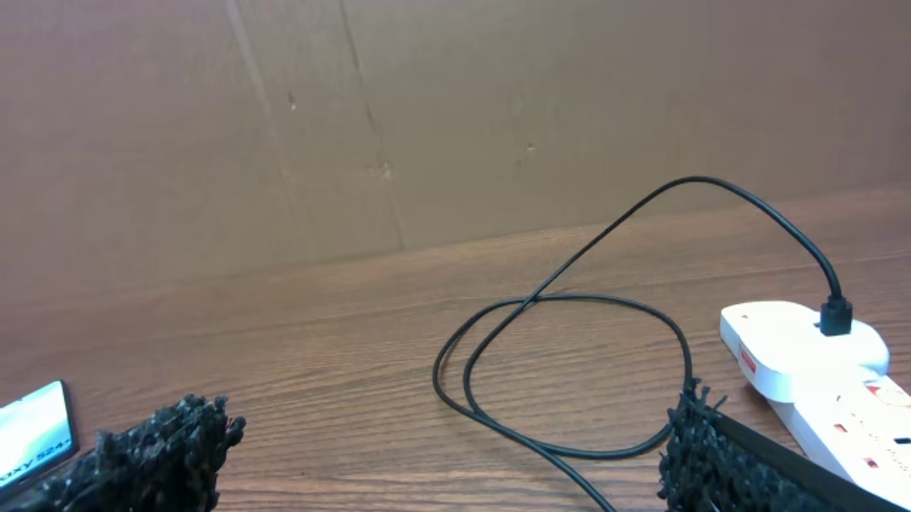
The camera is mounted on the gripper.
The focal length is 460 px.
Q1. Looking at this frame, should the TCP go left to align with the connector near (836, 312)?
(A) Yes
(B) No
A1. B

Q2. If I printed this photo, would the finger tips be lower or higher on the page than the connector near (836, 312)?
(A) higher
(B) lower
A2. B

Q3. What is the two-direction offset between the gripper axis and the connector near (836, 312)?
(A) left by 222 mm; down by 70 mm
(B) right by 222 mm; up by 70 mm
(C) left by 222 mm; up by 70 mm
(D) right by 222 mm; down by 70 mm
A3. D

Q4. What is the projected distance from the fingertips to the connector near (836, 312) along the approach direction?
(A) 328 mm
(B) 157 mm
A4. B

